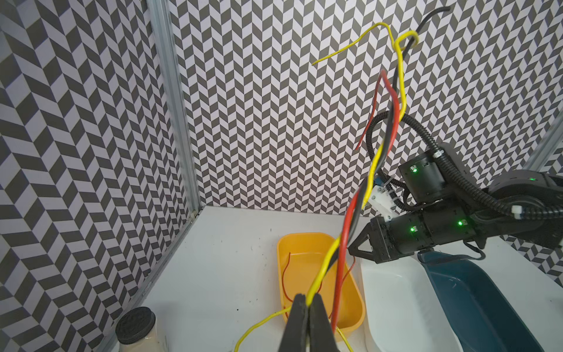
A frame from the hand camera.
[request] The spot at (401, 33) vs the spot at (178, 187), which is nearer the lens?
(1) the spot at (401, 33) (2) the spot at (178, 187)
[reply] 1
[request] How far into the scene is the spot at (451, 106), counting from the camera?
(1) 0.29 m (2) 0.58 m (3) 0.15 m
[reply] 2
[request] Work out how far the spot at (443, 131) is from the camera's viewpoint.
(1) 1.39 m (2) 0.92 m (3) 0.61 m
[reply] 3
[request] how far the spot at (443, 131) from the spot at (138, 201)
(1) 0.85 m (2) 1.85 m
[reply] 1
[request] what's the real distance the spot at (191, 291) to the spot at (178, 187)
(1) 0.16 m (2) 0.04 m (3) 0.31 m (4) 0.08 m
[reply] 3
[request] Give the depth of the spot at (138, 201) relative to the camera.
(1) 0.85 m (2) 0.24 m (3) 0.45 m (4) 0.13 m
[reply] 3
